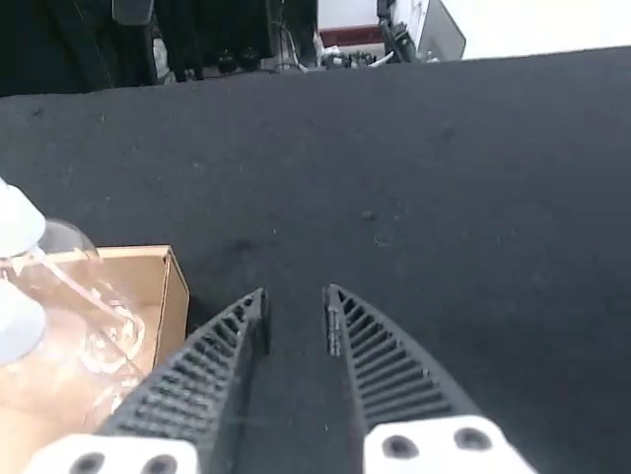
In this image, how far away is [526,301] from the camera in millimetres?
253

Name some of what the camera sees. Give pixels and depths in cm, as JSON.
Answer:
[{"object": "table", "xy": [444, 197], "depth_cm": 29.4}]

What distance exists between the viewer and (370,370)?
0.098m

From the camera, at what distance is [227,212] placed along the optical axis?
0.292 meters

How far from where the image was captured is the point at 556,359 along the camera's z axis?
234 millimetres

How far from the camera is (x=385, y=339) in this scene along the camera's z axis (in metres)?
0.108

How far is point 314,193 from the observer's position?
299mm

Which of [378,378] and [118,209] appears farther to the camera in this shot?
[118,209]

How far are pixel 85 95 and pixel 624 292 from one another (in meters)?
0.403

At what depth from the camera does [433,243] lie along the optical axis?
0.903 feet

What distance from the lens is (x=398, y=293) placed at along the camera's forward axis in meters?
0.257

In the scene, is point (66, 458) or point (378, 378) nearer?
point (66, 458)

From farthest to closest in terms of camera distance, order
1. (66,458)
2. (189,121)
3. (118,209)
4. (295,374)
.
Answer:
(189,121)
(118,209)
(295,374)
(66,458)

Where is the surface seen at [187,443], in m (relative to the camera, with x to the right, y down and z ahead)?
(-0.021, 0.037, 0.078)

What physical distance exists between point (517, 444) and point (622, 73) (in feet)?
1.017

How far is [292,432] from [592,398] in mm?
151

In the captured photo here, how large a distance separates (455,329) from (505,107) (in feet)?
0.621

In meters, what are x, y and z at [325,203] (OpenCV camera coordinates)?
(0.011, -0.019, 0.294)
